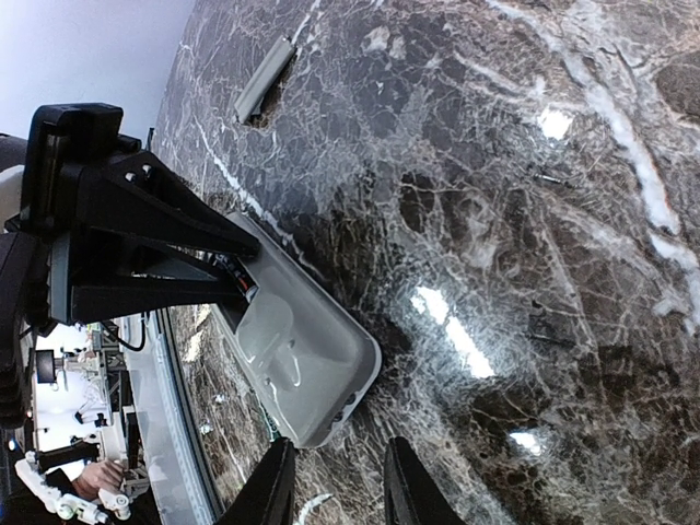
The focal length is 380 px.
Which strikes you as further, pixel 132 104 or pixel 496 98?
pixel 132 104

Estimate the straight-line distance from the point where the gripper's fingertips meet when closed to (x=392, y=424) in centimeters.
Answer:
3.1

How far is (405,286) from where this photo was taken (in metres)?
0.12

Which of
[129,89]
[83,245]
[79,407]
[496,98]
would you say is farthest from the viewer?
[79,407]

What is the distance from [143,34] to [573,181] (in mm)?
638

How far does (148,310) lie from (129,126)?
23.71 inches

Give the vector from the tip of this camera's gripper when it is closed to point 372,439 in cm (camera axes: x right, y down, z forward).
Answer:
(1.2, 1.2, 3.2)

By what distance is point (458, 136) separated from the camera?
0.10 m

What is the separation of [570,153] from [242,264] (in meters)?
0.14

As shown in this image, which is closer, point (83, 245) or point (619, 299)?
point (619, 299)

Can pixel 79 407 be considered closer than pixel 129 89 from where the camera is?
No

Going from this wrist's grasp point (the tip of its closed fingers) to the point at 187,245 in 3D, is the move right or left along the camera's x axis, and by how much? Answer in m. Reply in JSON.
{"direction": "left", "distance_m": 0.061}

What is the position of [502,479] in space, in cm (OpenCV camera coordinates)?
(4.5, 5.9, 8.4)

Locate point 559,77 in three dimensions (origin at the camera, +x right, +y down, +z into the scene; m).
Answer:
(0.055, -0.047, 0.075)

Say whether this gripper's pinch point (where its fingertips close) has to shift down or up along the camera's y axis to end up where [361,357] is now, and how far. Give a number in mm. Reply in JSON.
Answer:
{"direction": "up", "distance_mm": 23}

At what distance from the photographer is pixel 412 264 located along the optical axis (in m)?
0.12

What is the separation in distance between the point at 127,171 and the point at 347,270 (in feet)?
0.34

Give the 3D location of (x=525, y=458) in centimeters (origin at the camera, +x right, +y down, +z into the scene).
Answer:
(4.8, 5.1, 8.0)

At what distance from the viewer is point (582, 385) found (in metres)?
0.07

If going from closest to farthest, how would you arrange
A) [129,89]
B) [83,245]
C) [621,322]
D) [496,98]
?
[621,322]
[496,98]
[83,245]
[129,89]

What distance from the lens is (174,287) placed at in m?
0.15

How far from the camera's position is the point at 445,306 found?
0.342 ft

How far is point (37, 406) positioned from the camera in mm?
2376

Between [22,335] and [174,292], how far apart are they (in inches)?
2.80

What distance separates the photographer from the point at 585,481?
0.07 m

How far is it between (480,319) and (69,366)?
12.090 feet

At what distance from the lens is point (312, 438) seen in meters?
0.12
